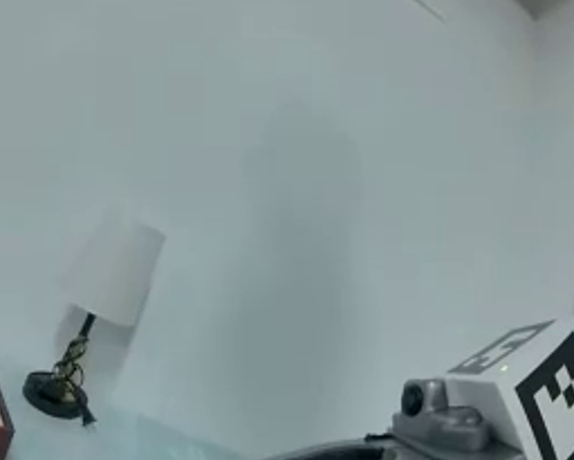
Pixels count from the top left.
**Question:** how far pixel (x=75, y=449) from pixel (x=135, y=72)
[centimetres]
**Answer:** 77.2

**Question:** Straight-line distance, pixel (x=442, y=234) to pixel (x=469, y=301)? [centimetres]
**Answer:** 20.6

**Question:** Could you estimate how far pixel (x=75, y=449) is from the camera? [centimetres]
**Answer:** 36.9

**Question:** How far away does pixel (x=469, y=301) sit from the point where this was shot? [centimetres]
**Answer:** 95.5

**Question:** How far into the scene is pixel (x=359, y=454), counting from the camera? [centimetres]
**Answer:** 17.3

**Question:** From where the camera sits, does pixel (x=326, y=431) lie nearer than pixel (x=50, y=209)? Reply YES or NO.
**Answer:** NO

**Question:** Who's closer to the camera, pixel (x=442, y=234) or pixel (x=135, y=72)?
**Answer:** pixel (x=135, y=72)

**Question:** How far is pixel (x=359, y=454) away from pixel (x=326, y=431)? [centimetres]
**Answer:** 70.7

